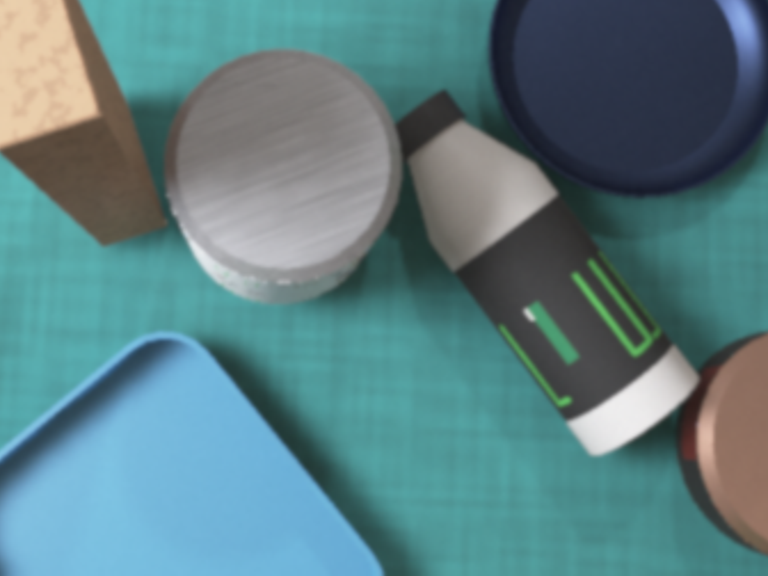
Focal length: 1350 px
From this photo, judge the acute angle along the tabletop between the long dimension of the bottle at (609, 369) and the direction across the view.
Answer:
Approx. 53°
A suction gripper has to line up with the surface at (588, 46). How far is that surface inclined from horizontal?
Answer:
Approx. 0°
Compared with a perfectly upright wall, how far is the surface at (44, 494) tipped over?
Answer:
Approx. 90°
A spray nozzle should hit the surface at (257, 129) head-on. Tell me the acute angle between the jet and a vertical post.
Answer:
Approx. 0°
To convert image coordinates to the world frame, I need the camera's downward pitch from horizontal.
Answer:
Approx. 83°
